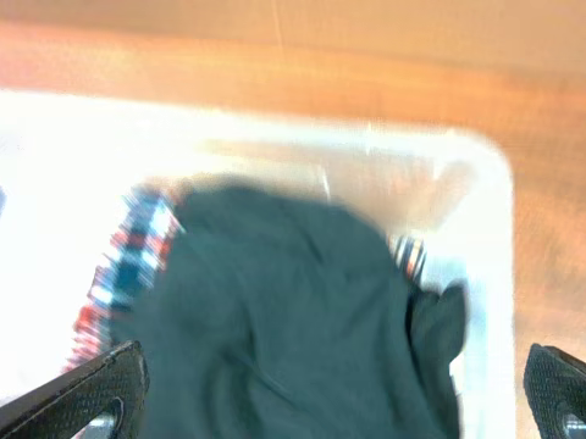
In the gripper's forward direction, the gap from the tips to the plaid garment near (136, 254) measures 16.2 cm.
In the gripper's forward direction, the gap from the tips to the container near (73, 146) measures 18.1 cm.
In the gripper's forward direction, the gap from the tips to the dark garment near (302, 346) measures 11.0 cm.
Aiming the tool tip at the container near (73, 146) without moving forward requires 18.0 cm left and 0.7 cm up.
Relative to my fingers, the dark garment near (302, 346) is on my left.
